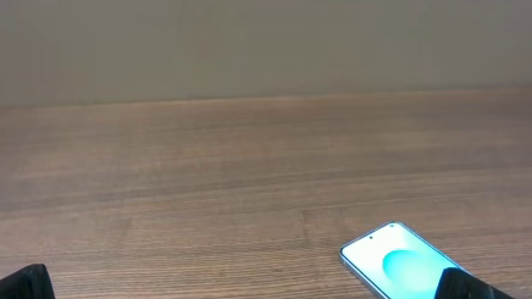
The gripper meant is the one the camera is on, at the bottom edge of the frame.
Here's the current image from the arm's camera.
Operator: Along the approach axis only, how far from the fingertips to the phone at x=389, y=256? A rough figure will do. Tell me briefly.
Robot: 7 inches more.
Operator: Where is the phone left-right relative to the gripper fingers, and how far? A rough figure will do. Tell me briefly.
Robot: About 4 inches right.
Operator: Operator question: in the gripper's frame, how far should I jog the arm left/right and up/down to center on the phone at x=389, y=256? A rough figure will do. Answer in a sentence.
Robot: You'd move 4 inches right and 6 inches down.
